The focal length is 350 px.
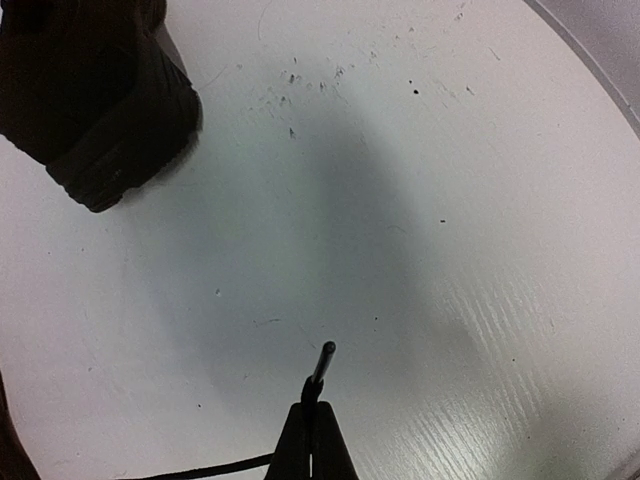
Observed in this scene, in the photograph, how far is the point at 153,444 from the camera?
0.166 metres

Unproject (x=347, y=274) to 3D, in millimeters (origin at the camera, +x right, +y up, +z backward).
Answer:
(16, -15, -156)

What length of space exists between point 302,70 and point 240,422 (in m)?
0.190

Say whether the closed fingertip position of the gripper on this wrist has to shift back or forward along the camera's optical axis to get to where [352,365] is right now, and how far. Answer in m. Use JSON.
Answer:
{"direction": "forward", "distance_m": 0.056}

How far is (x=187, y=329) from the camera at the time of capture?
169 millimetres

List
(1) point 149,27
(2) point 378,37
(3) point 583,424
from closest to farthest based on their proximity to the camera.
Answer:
(3) point 583,424 → (2) point 378,37 → (1) point 149,27

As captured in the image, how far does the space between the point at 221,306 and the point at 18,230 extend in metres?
0.210

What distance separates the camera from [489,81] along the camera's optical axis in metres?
0.152

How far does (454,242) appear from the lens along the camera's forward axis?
14.7 cm

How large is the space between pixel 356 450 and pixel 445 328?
0.072 metres

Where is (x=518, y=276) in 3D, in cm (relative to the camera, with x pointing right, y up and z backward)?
(9.4, -1.6, -13.9)

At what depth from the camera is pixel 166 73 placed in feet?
0.529

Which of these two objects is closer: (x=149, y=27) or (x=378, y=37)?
(x=378, y=37)

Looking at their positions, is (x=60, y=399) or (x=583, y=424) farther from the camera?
(x=60, y=399)

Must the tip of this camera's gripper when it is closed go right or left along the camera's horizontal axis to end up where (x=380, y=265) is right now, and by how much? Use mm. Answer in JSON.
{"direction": "right", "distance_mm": 28}

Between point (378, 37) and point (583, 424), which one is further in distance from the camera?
point (378, 37)

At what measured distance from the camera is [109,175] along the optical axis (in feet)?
0.474

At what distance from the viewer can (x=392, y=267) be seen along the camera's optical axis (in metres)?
0.152

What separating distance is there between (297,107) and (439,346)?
13.7 cm

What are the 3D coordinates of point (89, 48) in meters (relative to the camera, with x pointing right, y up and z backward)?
(-0.099, 0.085, -0.114)

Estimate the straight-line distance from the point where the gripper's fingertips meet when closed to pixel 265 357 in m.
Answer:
0.070

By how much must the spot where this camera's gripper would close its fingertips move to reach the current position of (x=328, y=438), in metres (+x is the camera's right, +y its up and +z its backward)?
(0.001, 0.005, 0.022)

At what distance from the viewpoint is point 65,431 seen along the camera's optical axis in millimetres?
183

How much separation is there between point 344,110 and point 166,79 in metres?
0.096

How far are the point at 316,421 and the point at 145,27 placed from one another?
235 mm

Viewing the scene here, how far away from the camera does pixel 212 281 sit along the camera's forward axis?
0.556ft

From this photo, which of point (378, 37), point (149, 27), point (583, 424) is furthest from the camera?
point (149, 27)
